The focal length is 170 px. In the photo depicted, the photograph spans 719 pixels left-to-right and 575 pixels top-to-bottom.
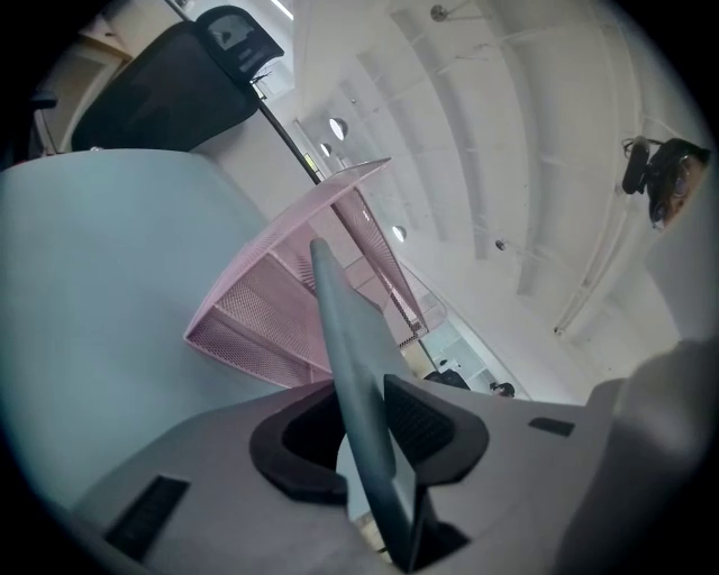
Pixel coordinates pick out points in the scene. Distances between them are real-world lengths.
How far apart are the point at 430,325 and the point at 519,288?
437.0 cm

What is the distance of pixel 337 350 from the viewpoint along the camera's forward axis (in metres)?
0.096

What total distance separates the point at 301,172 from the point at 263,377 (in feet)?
2.070

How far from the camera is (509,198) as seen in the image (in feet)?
6.957

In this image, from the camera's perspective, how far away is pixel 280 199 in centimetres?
54.6

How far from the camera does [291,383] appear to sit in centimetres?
24.9

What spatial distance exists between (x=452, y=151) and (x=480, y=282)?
10.023 ft

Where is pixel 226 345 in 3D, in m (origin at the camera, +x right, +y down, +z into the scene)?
(-0.181, 0.074, 0.186)

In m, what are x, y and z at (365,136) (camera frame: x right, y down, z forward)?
(0.099, -4.255, 3.724)

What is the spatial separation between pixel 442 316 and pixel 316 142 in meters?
7.167

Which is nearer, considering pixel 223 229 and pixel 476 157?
pixel 223 229

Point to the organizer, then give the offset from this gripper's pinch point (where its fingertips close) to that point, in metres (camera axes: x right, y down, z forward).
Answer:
[258, 315], offset (-0.122, -0.026, 0.059)

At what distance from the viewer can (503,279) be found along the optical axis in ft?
11.056

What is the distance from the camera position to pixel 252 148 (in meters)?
0.409

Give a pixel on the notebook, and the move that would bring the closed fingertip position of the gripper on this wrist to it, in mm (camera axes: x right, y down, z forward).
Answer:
(347,361), offset (-16, -12, -16)

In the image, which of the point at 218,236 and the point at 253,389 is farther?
the point at 218,236

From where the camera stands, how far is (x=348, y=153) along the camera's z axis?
4661mm

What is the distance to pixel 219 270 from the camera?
248 millimetres

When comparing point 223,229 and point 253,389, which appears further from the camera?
point 223,229
